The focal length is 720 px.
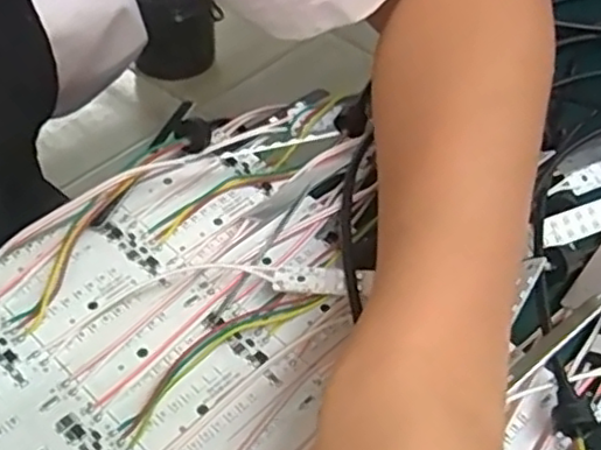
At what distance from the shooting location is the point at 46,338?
0.814 ft

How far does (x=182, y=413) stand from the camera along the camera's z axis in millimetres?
231

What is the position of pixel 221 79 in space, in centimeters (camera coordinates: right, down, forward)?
(-16.7, -31.1, 160.9)

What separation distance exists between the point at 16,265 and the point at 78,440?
7.6cm

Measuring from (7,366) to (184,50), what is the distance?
1438 mm

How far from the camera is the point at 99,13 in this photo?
10.31 inches

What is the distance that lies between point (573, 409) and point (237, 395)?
10.7 centimetres

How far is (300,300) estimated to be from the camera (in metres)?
0.25

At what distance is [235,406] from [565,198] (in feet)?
0.51

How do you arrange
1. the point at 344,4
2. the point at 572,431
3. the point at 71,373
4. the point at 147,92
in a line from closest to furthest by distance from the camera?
the point at 572,431 → the point at 71,373 → the point at 344,4 → the point at 147,92

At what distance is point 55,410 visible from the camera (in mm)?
230

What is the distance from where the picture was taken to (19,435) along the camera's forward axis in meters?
0.22

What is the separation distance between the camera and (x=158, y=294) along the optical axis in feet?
0.86

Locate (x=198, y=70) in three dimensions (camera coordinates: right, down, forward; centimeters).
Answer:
(-21.5, -33.1, 161.7)

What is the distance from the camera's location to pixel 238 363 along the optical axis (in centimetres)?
24.3

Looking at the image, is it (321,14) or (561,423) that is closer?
(561,423)

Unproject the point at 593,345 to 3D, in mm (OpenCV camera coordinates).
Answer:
(103, 42, 245)

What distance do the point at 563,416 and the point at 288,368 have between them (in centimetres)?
9.0

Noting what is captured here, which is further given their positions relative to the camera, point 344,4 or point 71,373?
point 344,4

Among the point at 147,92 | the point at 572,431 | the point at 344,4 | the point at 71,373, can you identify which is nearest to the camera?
the point at 572,431

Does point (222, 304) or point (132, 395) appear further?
point (222, 304)

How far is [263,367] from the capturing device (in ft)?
0.79
